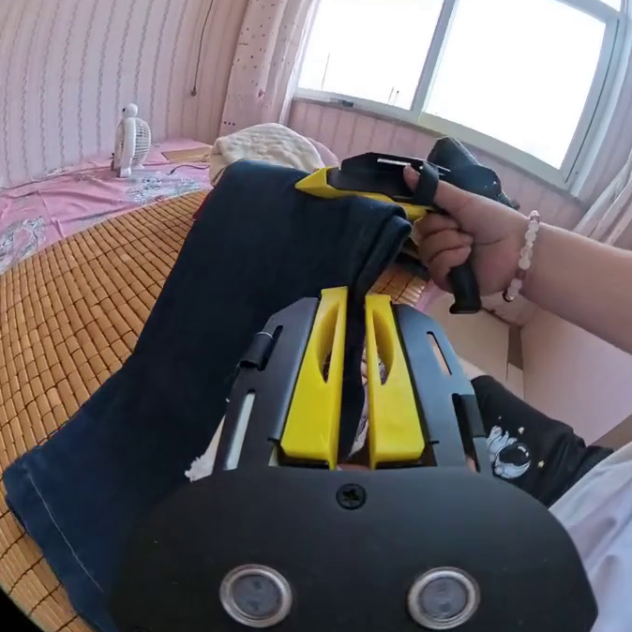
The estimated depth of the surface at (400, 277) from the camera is 73.2 cm.
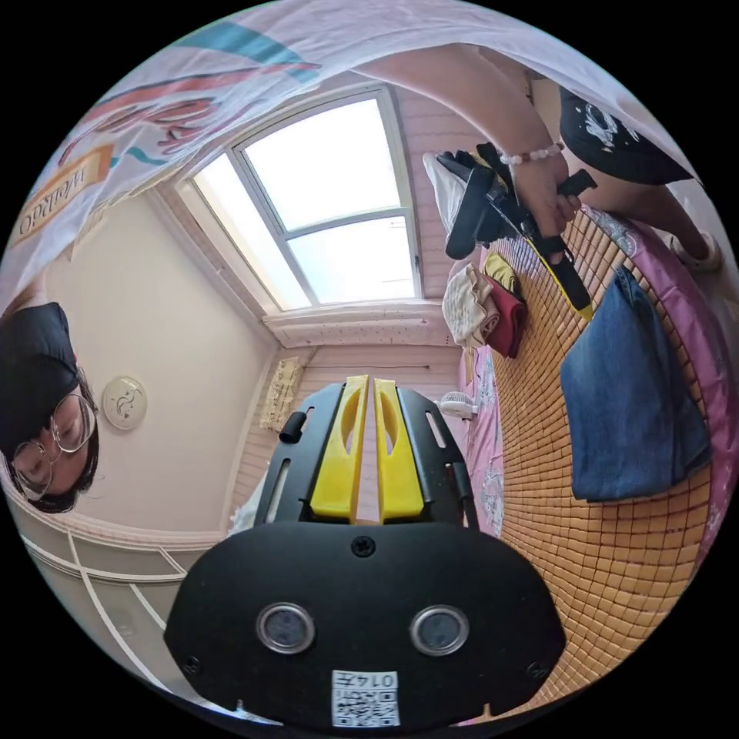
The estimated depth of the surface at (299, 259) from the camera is 224.4 cm.
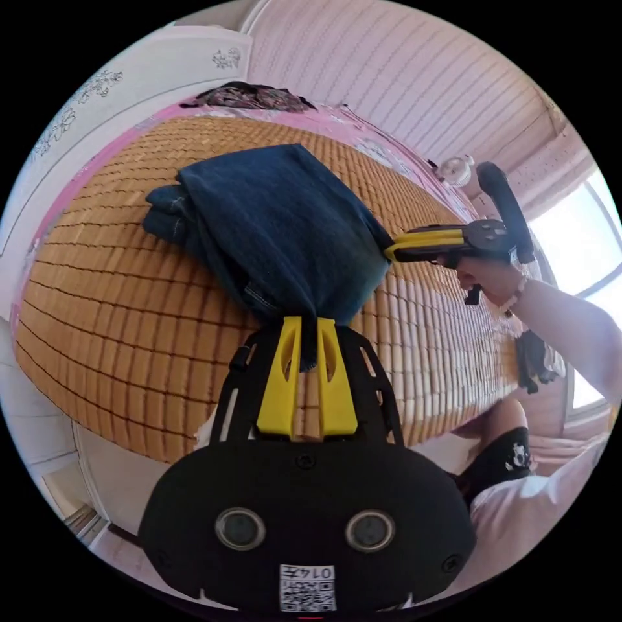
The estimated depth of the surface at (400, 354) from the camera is 27.0 cm.
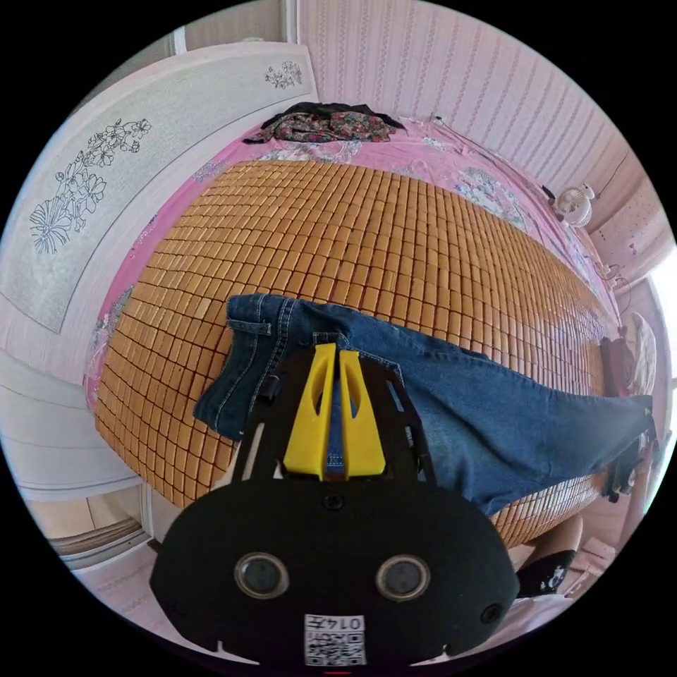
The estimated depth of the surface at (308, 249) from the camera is 35.6 cm.
